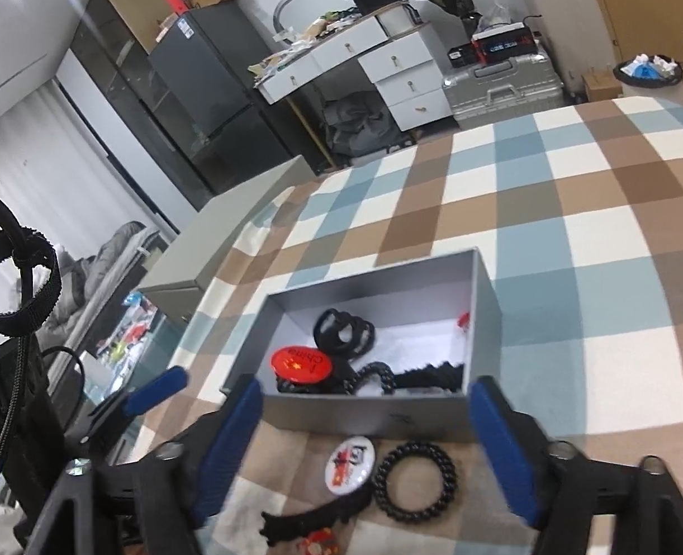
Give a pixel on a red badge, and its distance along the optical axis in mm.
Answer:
[301,363], 233 mm

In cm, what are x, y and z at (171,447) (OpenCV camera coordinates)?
(-4.3, 4.2, 7.1)

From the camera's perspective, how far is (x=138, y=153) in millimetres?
2505

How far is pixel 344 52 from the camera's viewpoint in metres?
1.416

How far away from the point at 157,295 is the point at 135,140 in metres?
2.462

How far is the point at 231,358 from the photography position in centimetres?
38.2

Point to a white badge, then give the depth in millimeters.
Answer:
(350, 462), 196 millimeters

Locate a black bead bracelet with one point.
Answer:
(416, 482)

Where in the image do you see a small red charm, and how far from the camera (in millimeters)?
(319, 551), 154 millimeters

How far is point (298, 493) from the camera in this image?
20.9cm

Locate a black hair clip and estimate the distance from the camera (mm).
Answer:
[314,518], 178 mm

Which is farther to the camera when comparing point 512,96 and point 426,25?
point 426,25

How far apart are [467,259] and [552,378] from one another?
3.55 inches

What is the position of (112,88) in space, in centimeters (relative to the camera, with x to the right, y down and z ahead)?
(-188.5, -153.0, 202.4)

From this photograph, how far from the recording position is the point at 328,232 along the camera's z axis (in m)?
0.467

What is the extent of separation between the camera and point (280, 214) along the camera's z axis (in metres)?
0.602

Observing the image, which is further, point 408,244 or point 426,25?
point 426,25

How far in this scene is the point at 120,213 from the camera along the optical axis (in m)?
2.841

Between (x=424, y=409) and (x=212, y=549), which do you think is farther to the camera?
(x=212, y=549)

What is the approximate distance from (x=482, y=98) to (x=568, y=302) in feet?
4.195

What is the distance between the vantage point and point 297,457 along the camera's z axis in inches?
9.20

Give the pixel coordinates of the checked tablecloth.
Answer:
(610, 236)

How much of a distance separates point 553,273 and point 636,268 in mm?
67
